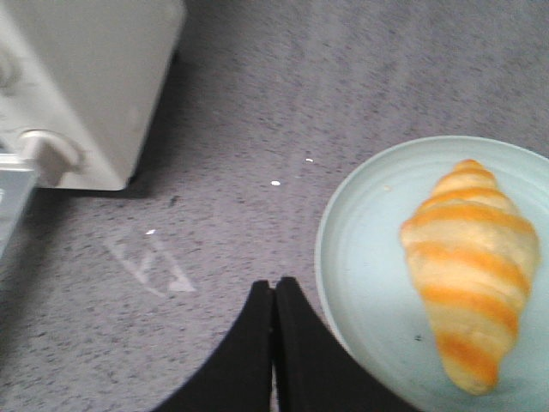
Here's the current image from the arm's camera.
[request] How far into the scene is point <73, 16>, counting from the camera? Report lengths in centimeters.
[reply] 23.2
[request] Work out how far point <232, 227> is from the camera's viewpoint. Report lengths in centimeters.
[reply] 32.0
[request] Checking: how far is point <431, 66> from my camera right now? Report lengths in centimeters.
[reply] 39.0
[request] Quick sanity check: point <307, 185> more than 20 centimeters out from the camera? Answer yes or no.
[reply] Yes
